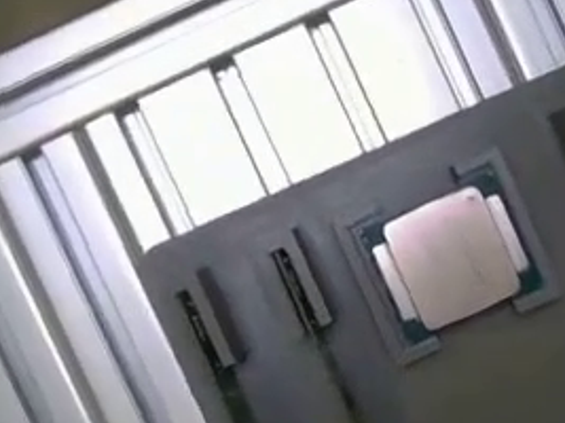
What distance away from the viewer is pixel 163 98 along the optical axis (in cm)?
32.0

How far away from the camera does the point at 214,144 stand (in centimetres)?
31.8

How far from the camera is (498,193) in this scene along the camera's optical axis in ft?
0.957

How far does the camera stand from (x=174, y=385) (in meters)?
0.316

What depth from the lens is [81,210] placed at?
32.2cm

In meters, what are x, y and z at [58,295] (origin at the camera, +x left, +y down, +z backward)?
(0.085, 0.032, -0.322)

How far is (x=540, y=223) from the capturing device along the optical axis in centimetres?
30.1

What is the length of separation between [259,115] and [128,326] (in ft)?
0.309

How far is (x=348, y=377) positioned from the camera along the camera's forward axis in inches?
11.96

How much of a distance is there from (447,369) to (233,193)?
0.103m

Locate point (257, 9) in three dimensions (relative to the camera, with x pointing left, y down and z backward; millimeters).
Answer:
(9, -75, -318)

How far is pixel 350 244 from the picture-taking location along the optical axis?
29.4 centimetres

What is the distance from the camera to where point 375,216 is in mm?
297

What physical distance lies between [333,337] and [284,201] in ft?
0.174

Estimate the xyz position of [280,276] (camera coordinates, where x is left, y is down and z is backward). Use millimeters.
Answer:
(0, 22, -287)

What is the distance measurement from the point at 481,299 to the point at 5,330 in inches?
7.15

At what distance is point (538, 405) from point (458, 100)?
11.8 cm

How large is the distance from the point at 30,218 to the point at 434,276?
0.505 feet
